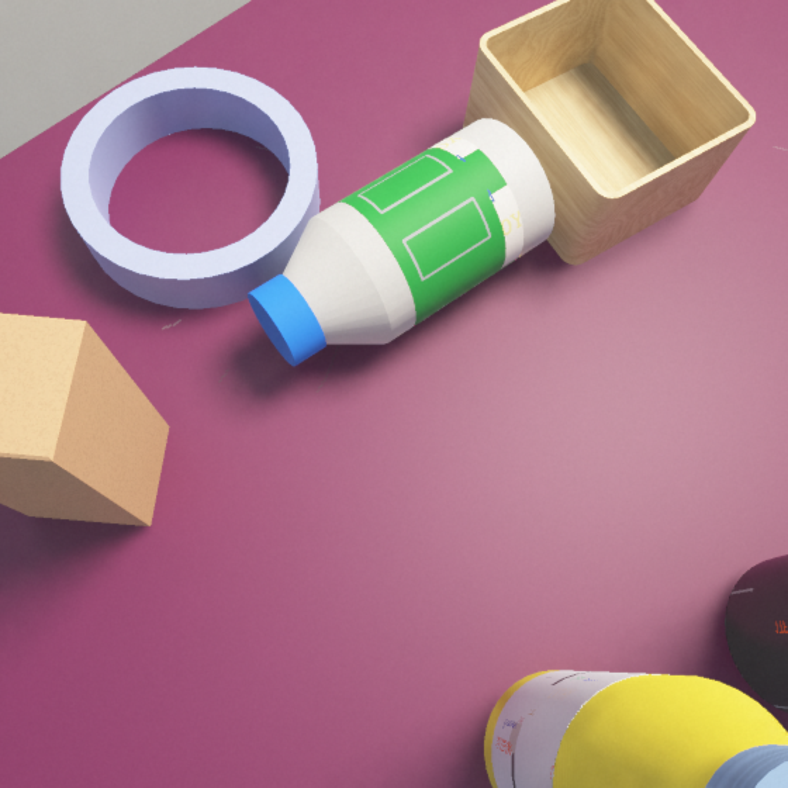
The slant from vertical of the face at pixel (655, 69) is 0°.
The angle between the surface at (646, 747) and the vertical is 22°.
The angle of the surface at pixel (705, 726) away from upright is 22°.
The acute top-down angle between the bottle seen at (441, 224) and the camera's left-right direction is 36°.
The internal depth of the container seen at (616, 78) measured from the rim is 4.5 cm.
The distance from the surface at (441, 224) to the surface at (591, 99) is 13.2 cm.
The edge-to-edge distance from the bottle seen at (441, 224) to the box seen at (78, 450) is 4.8 cm.
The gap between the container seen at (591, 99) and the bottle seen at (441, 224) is 1.1 cm.
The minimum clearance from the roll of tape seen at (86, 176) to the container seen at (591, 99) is 6.9 cm.
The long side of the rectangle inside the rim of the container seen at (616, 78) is 8.0 cm.
